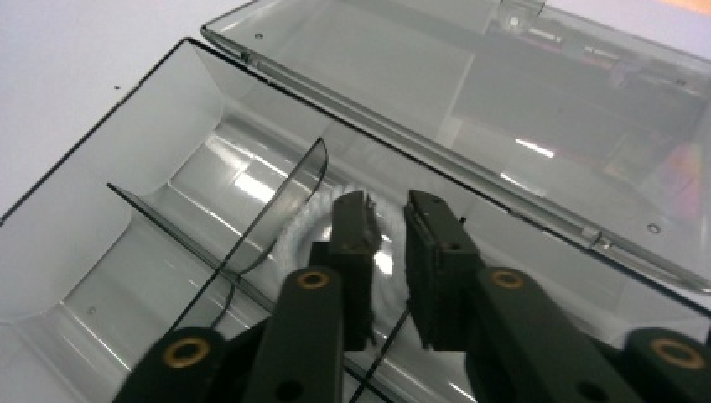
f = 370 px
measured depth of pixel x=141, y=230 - 15.7 centimetres
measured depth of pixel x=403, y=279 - 12.3 centimetres
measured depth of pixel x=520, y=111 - 16.2 centimetres
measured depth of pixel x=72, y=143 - 18.1 centimetres
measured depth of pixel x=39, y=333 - 14.6 centimetres
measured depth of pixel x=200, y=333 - 5.8 centimetres
